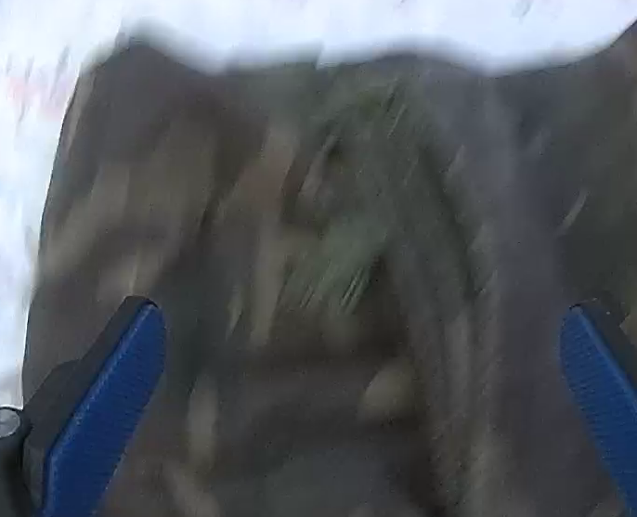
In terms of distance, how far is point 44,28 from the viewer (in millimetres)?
308

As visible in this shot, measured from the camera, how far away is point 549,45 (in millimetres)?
351

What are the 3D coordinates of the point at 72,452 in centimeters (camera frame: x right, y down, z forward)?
(-3.6, 3.0, 7.6)

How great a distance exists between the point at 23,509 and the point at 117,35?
1.026 feet

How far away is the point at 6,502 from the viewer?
0.202ft

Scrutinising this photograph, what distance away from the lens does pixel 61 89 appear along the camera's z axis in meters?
0.30

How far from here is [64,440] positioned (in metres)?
0.07

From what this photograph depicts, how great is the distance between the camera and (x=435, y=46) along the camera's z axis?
0.34 m

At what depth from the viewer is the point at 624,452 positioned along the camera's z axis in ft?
0.26

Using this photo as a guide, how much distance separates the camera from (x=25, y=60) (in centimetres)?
30.1

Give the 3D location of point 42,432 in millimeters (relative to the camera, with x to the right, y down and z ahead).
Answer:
(-41, 27, 75)

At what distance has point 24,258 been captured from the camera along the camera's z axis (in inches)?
10.61

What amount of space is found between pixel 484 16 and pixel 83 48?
267 millimetres

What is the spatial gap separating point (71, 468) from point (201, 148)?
189mm

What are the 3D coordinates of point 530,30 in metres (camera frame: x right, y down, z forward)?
(0.148, -0.156, 0.354)
